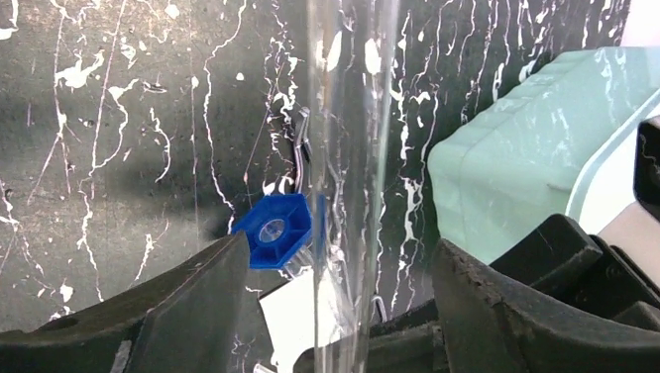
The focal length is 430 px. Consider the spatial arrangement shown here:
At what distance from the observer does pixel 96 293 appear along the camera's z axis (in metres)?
0.232

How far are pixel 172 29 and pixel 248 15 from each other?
4.3cm

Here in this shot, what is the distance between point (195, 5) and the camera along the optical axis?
0.222 m

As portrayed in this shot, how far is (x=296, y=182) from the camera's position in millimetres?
292

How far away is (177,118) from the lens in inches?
9.15

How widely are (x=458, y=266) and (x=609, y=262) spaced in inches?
3.21

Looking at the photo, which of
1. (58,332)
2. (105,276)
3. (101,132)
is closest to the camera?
(58,332)

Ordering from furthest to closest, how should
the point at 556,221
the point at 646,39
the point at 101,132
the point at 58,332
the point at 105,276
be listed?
the point at 646,39
the point at 105,276
the point at 101,132
the point at 556,221
the point at 58,332

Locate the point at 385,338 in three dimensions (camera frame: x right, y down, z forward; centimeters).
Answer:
(2.1, 5.8, 16.1)

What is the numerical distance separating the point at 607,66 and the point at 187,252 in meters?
0.394

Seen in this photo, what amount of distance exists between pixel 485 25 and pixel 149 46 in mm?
286

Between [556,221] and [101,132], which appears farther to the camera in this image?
[101,132]

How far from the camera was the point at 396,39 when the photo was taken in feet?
1.027

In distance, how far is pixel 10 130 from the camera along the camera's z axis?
0.189 m

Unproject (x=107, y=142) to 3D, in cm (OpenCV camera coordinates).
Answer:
(-11.0, -2.2, 21.5)

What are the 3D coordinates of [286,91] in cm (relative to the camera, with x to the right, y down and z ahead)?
(-2.7, -5.9, 26.9)

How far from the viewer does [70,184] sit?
0.210 metres

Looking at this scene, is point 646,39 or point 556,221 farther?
point 646,39

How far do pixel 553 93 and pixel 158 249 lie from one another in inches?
13.57

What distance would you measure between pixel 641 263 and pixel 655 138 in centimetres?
4.8

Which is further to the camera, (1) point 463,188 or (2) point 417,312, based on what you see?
(1) point 463,188

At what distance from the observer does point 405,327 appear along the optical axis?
163 millimetres

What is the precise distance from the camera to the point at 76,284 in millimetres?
225
